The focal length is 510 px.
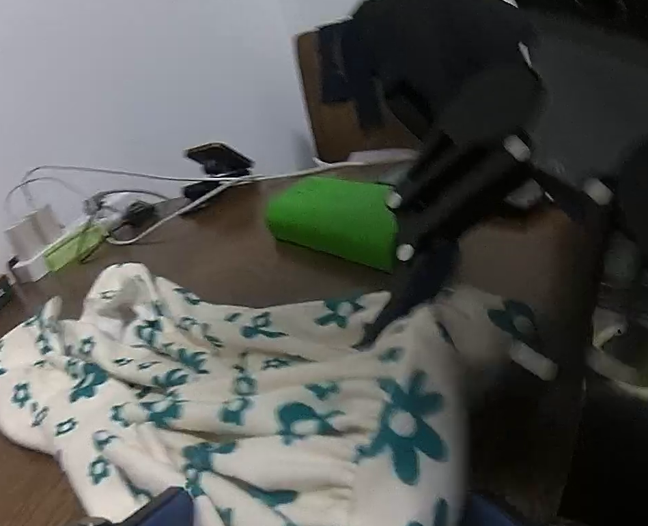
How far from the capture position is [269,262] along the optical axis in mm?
404

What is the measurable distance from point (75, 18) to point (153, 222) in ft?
1.484

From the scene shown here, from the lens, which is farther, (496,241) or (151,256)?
(151,256)

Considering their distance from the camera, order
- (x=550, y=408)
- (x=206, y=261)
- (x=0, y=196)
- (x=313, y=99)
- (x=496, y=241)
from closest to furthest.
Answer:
(x=550, y=408) → (x=496, y=241) → (x=206, y=261) → (x=0, y=196) → (x=313, y=99)

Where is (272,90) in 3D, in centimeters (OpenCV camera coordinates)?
(-11.4, -38.9, 110.1)

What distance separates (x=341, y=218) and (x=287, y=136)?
2.682ft

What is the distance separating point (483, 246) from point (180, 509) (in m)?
0.260

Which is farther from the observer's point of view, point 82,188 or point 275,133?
point 275,133

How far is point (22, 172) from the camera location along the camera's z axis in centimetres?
71.1

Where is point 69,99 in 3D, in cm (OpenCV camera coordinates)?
(-42.3, -29.5, 76.6)

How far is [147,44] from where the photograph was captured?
0.872 meters

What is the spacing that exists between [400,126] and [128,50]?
51.4 cm

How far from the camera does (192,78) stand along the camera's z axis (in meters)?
0.951

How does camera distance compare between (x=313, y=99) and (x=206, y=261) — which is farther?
(x=313, y=99)

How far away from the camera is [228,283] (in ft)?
1.302

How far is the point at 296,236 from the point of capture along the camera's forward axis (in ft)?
1.322

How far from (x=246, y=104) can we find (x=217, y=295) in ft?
2.505

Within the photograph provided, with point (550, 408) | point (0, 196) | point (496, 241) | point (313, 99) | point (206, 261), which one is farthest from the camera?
point (313, 99)

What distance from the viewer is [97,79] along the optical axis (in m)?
0.803

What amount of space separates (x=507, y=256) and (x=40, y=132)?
0.746 metres

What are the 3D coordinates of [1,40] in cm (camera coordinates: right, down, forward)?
(-51.7, -39.4, 66.3)

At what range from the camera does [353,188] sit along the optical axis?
0.386m

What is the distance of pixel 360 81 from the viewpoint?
0.907 metres
